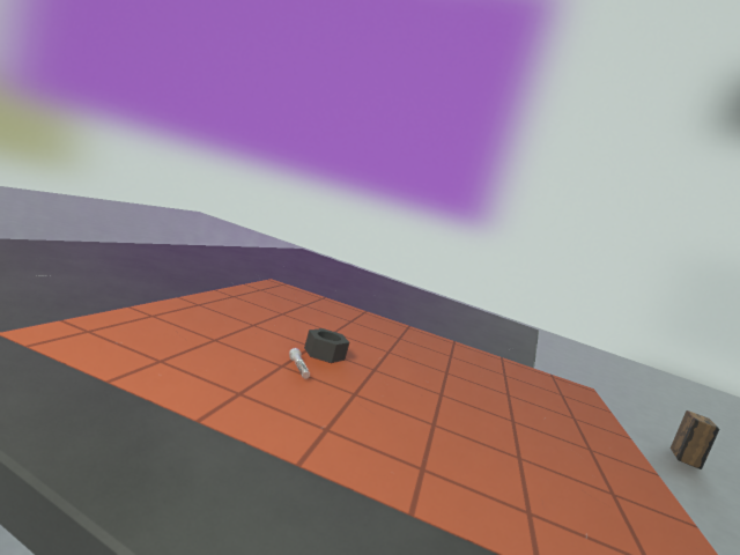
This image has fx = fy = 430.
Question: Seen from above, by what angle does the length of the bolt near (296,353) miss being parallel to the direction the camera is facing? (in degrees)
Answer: 26

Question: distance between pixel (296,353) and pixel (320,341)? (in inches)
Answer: 1.0

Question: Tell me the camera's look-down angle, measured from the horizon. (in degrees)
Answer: 9

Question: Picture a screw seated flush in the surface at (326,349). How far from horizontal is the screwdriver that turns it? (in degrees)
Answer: 1

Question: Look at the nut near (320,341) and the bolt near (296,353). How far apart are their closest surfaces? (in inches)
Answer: 0.5

